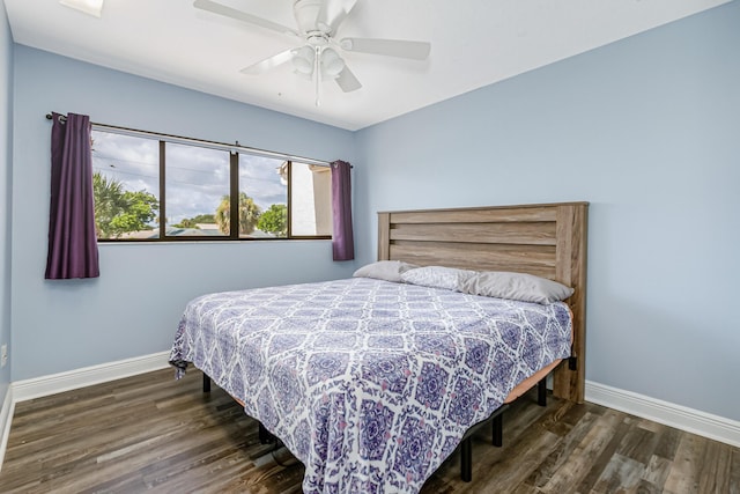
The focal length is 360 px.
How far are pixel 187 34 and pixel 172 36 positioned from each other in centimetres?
12

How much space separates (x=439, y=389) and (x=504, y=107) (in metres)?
2.52

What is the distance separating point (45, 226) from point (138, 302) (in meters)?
0.84

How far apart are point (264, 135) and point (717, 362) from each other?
3.95m

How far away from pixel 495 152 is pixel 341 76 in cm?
151

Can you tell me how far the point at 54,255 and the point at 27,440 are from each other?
1.18m

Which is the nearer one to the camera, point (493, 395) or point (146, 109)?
point (493, 395)

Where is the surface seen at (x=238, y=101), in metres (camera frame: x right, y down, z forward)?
(-1.28, -1.42, 3.47)

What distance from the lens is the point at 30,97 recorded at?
2498 millimetres

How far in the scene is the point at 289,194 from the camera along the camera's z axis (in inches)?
159

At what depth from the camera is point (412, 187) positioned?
12.7 feet

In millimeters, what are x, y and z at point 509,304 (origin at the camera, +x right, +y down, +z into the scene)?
(901, 374, 2309)

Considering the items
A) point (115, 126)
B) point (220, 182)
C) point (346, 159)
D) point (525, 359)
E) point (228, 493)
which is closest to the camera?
point (228, 493)

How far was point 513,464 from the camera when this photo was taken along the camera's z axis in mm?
1835

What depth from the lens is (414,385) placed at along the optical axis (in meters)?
1.38

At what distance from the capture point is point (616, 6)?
206cm

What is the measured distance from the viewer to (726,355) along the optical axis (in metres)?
2.06

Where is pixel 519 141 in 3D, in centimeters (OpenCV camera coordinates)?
(124, -87, 296)

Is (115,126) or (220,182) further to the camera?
(220,182)

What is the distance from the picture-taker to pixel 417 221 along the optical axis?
3678mm

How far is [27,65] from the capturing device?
8.16ft

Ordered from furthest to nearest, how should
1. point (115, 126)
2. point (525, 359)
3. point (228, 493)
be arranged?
point (115, 126) → point (525, 359) → point (228, 493)
